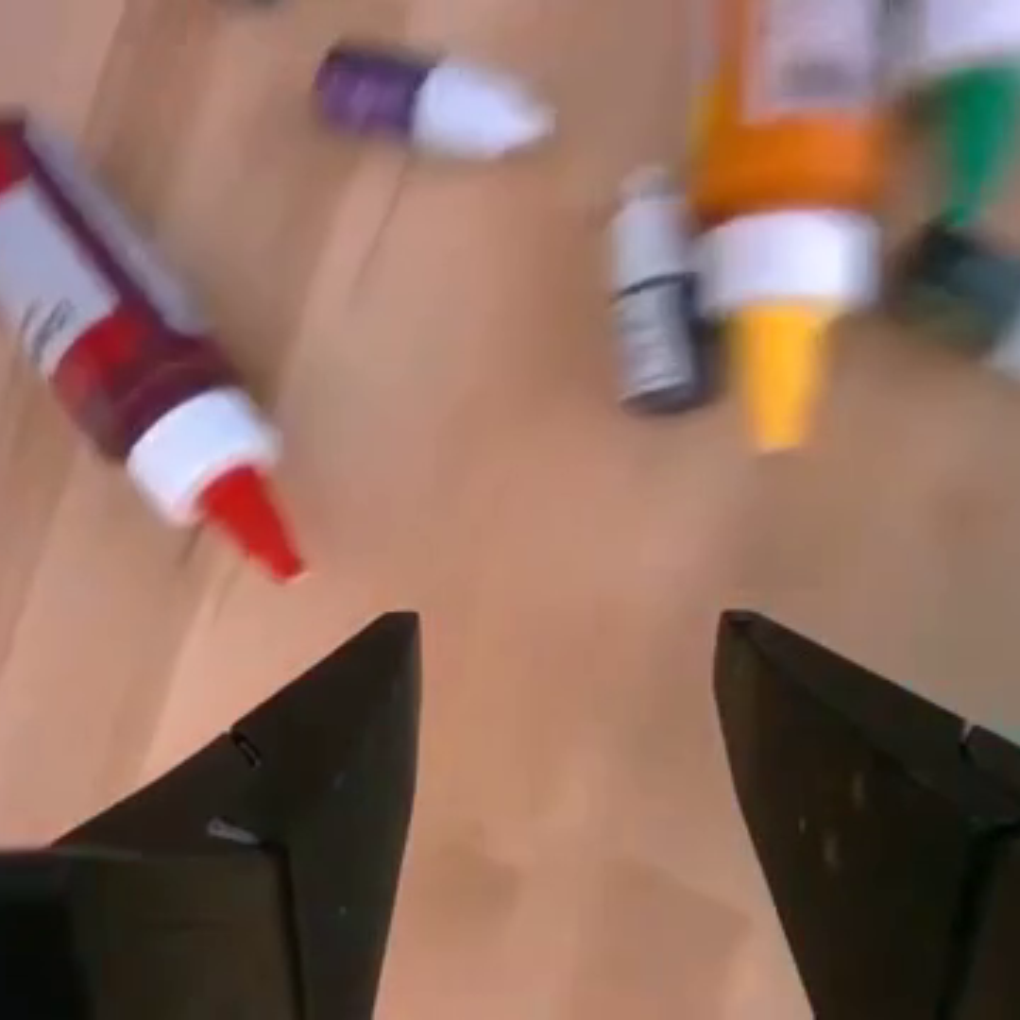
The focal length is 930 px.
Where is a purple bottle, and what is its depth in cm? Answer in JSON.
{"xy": [443, 103], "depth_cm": 18.9}
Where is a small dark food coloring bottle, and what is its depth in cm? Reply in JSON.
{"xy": [1010, 310], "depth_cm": 16.3}
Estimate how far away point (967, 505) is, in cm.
17.7
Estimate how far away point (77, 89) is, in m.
0.23
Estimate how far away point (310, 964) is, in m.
0.07
